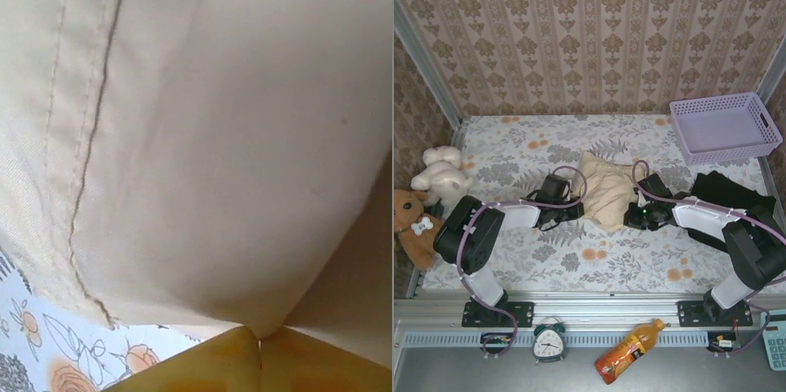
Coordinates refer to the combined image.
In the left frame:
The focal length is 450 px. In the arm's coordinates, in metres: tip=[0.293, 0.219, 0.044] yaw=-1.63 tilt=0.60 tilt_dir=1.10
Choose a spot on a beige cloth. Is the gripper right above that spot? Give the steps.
Beige cloth: pixel (262, 121)
Spot straight below the gripper: (302, 307)
Error right in the image ≈ 0.006 m (measured in the arm's xy plane; from this camera angle, the point appears left of the landing spot)
Error up in the image ≈ 0.047 m
Image right, in the arm's axes = (cos(yaw), sin(yaw)) = (cos(-1.63), sin(-1.63)) = (-0.059, -0.998)
Image up, in the arm's axes = (-sin(yaw), cos(yaw)) = (0.998, -0.059)
Move = error right × image right + error up × image up = 0.006 × (-0.059, -0.998) + 0.047 × (0.998, -0.059) = (0.047, -0.009) m
New position = tip + move = (0.293, 0.219) + (0.047, -0.009) = (0.340, 0.210) m
Length of the move = √(0.047² + (-0.009)²) = 0.048 m
Lined up (within 0.02 m)? 0.048 ≥ 0.02, so no
